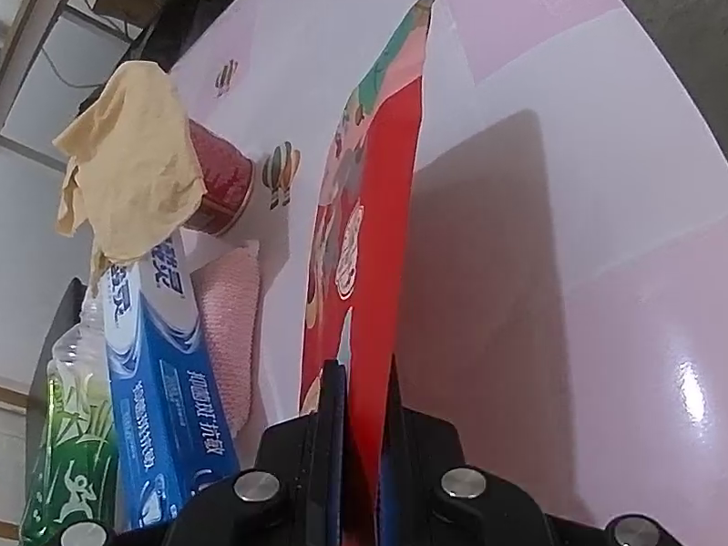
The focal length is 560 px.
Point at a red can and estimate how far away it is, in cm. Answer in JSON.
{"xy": [224, 167], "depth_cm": 34.2}
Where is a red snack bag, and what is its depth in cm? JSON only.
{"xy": [366, 265], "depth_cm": 11.4}
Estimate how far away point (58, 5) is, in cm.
82.4
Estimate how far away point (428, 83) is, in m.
0.249
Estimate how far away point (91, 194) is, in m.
0.276
